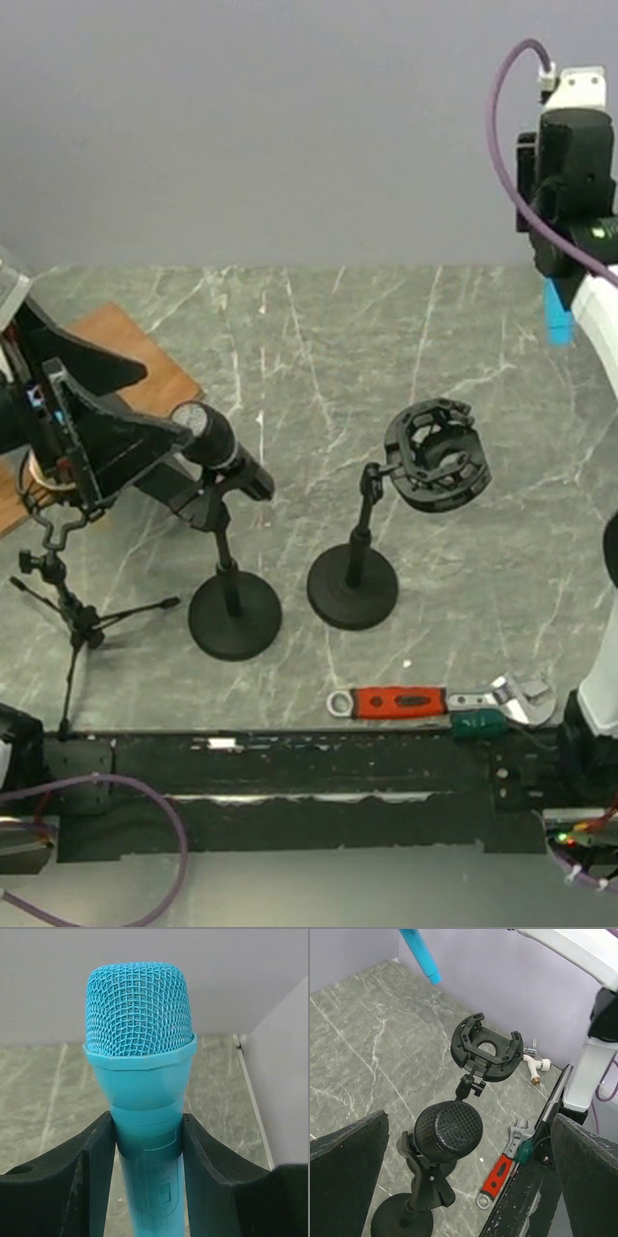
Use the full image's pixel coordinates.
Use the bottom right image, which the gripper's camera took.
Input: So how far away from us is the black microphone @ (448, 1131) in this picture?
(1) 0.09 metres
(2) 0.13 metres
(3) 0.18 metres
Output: (3) 0.18 metres
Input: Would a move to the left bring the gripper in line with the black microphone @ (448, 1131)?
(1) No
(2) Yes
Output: (2) Yes
